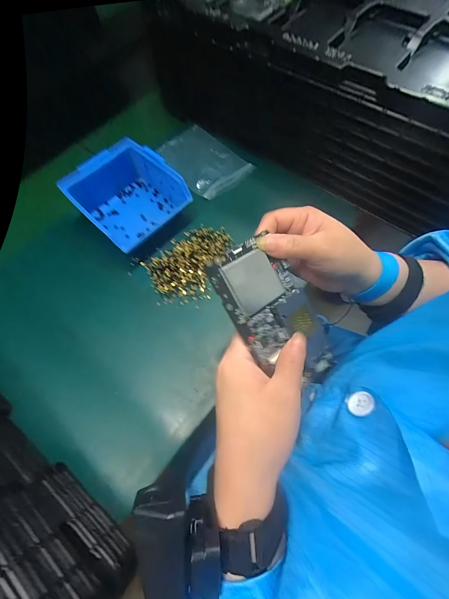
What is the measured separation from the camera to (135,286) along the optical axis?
13.73 inches

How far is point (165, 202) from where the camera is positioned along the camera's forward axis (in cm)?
39.8

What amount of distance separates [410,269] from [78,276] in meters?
0.392

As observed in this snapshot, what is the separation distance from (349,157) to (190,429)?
38.8cm

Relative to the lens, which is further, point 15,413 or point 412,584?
point 15,413

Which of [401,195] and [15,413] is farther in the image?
[401,195]

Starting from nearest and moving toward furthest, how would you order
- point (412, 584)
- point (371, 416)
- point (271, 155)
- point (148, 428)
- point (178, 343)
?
1. point (412, 584)
2. point (371, 416)
3. point (148, 428)
4. point (178, 343)
5. point (271, 155)

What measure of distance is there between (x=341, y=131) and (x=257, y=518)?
398 mm

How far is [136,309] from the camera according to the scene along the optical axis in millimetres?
333

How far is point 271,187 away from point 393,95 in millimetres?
181

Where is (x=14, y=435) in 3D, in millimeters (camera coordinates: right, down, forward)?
(-223, 144, 272)

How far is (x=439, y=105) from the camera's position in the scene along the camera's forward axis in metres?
0.254

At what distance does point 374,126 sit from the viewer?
0.294 m

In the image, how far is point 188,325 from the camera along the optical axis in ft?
1.059

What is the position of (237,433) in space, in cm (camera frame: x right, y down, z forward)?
(0.8, 8.3, 15.9)

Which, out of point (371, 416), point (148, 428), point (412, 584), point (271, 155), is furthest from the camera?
point (271, 155)

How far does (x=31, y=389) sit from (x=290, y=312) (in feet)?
0.997

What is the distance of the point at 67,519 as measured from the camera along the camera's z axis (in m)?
0.224

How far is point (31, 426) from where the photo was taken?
28.0cm

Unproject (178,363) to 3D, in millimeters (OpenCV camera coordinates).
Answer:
(-55, 76, 304)

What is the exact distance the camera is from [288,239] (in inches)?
7.81

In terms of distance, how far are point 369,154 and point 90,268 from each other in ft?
1.291

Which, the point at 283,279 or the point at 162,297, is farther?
the point at 162,297
